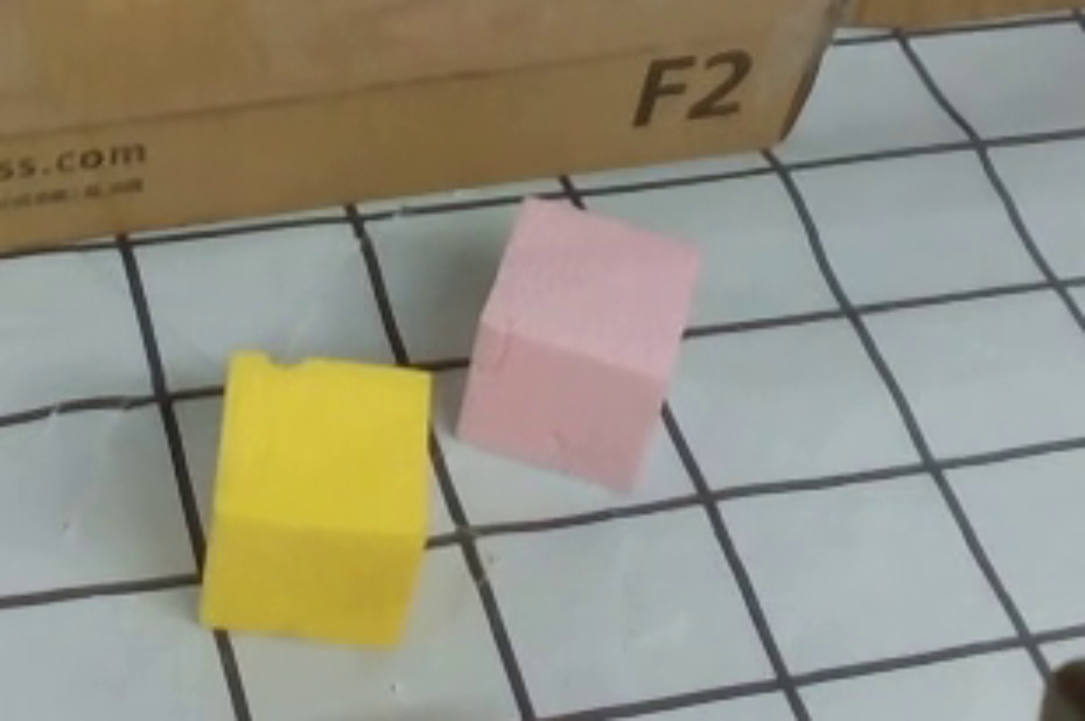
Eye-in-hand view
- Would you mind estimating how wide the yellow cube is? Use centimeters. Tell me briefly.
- Looks like 3.7 centimeters.
